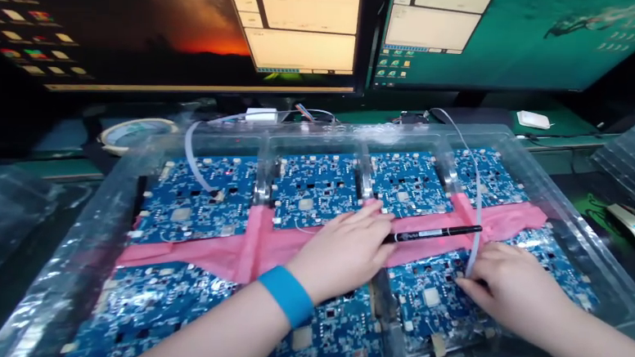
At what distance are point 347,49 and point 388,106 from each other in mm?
227

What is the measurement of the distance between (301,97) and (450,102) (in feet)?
1.158

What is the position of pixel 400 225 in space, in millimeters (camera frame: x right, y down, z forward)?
(108, 83, 345)

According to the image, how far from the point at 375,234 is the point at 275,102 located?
41.8 cm

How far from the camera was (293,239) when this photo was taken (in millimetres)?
353

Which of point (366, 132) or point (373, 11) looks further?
point (366, 132)

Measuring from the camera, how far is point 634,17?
0.237 meters

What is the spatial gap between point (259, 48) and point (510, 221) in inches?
19.08

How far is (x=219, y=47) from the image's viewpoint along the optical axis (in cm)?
37.7

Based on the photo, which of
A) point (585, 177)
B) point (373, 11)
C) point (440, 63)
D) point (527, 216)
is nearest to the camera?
point (373, 11)

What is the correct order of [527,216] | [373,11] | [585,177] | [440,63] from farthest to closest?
[585,177] > [440,63] > [527,216] > [373,11]

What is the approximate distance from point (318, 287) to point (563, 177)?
53.5cm

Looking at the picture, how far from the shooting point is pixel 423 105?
55.2cm

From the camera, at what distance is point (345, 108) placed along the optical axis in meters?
0.567

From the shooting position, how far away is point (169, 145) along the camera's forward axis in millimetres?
435

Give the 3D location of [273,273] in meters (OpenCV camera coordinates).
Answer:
(-0.030, 0.102, 0.265)

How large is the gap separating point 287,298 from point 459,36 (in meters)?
0.473

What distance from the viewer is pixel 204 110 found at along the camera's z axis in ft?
1.885

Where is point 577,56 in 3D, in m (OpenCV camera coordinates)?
(0.496, -0.307, 0.337)

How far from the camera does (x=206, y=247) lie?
0.364 m

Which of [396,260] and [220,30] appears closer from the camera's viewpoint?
[396,260]

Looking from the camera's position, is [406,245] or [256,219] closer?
[406,245]

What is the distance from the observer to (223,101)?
1.706 ft
